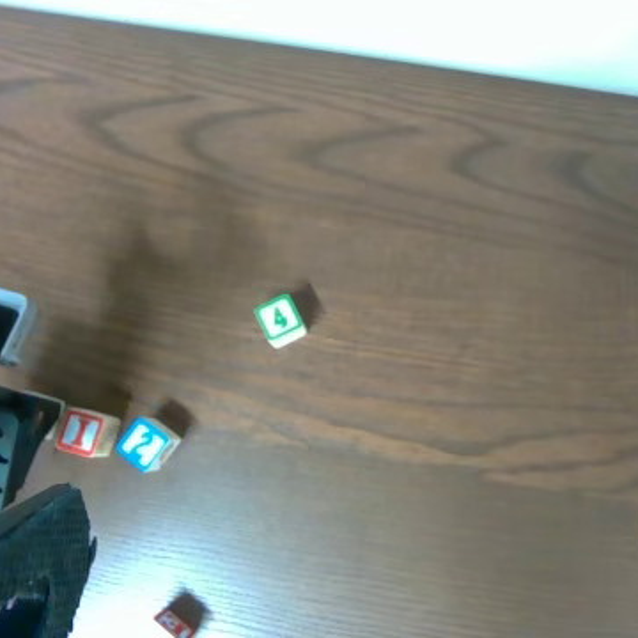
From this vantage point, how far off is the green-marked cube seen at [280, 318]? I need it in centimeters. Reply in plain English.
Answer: I'd say 44.2 centimetres.
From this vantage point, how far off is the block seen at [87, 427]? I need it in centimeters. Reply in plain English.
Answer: I'd say 42.6 centimetres.
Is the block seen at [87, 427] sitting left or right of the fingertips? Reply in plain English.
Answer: left
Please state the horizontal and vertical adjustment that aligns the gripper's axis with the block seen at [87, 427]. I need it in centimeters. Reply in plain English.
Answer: It's 20.4 centimetres left and 18.1 centimetres down.
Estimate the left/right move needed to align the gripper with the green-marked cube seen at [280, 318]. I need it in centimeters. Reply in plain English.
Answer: 6.3 centimetres left or so.
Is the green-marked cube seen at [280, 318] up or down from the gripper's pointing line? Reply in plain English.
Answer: The gripper should go down.
